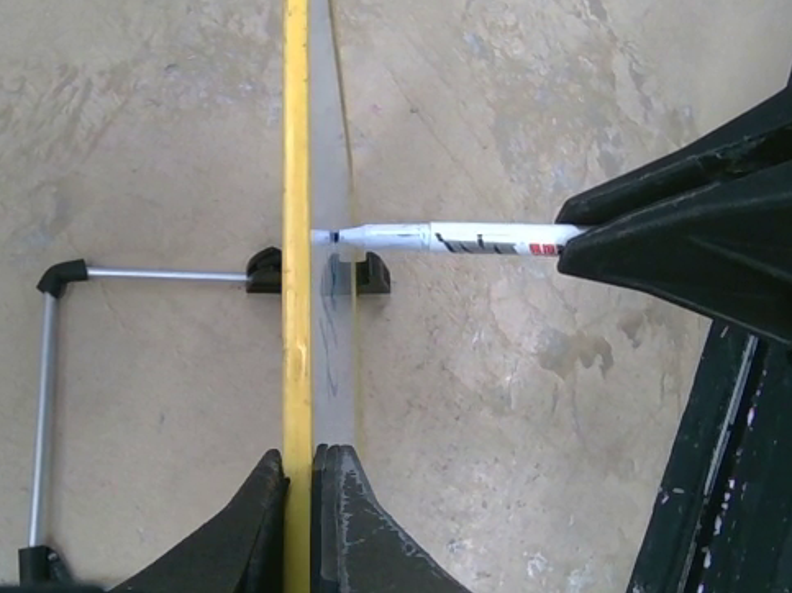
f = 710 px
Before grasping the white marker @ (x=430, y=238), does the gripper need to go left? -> no
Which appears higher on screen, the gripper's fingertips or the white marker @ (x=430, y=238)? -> the white marker @ (x=430, y=238)
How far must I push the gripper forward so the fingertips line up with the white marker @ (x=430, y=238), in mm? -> ~92mm
